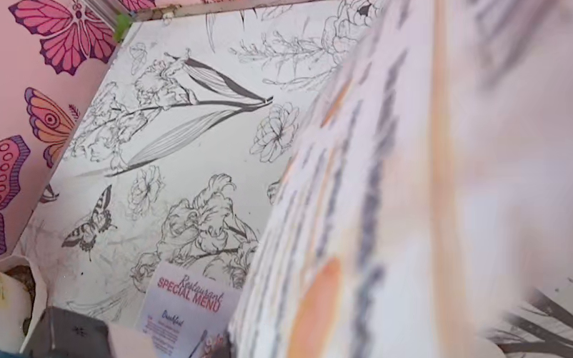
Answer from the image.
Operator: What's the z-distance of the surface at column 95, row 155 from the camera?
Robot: Depth: 64.3 cm.
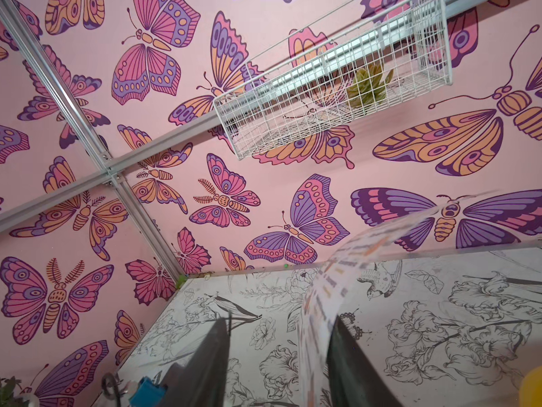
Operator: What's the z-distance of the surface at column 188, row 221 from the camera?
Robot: Depth: 71.2 cm.
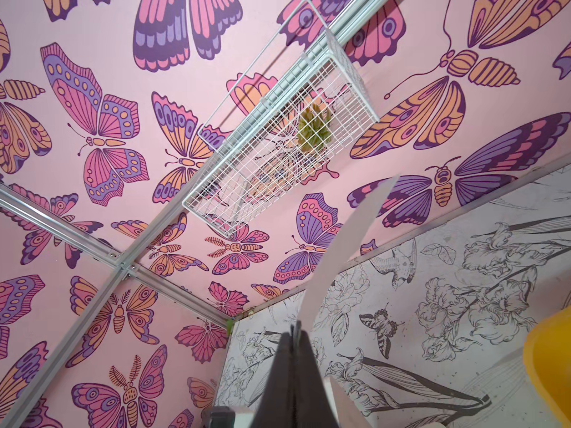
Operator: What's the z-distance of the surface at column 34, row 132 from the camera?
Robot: Depth: 52.4 cm.
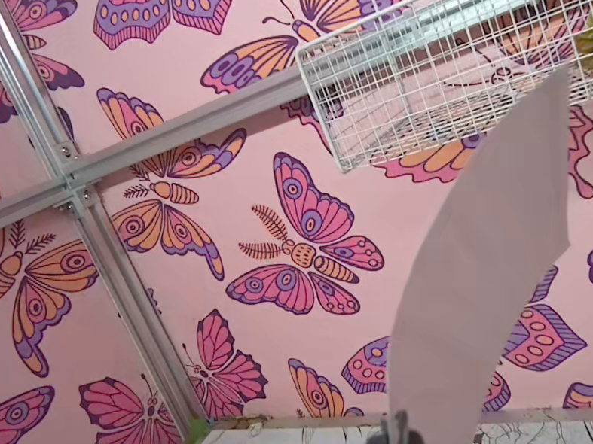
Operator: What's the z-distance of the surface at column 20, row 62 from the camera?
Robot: Depth: 75.0 cm.
